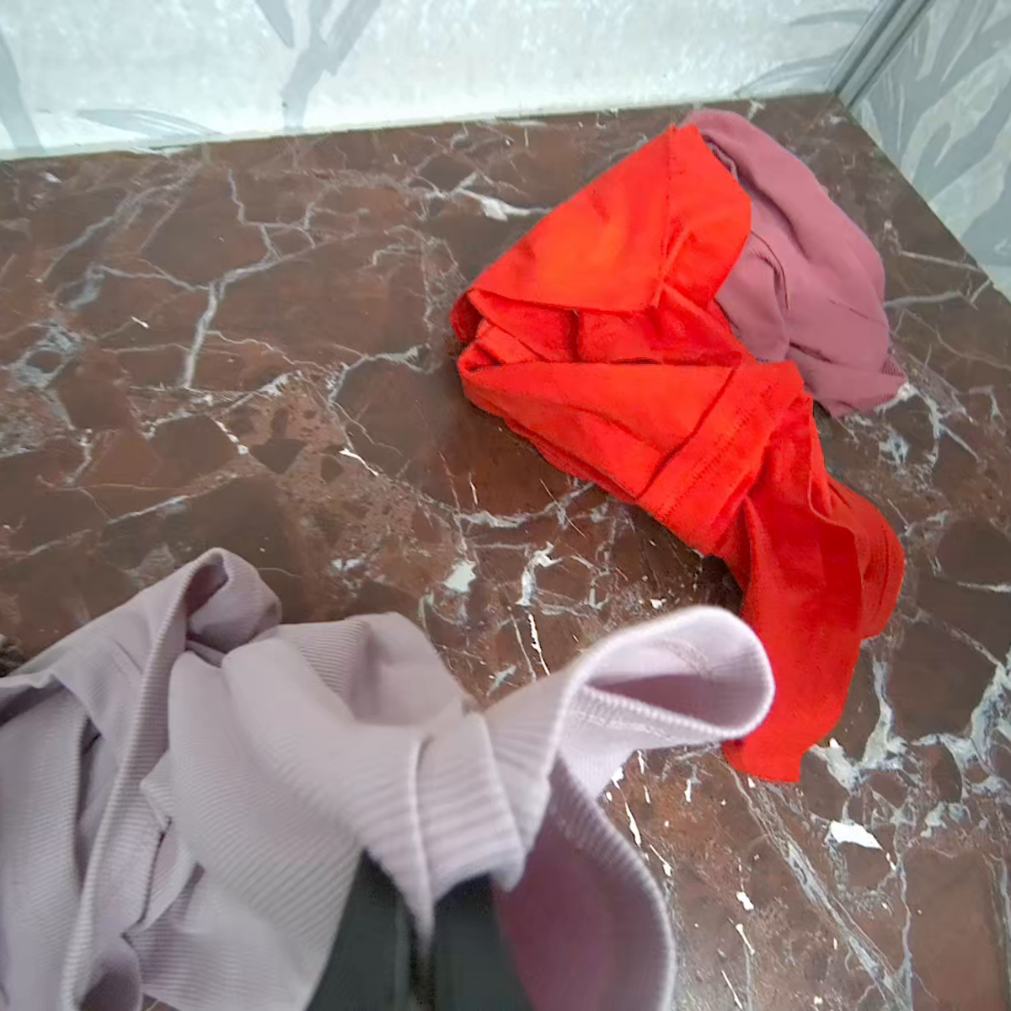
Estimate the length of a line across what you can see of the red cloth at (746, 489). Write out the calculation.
Actual size: about 27.5 cm
Edges: (549, 215), (859, 646)
Apparent size = sqrt((859 - 549)^2 + (646 - 215)^2) = 531 px
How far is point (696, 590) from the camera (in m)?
0.346
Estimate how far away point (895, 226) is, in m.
0.525
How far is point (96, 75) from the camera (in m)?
0.417
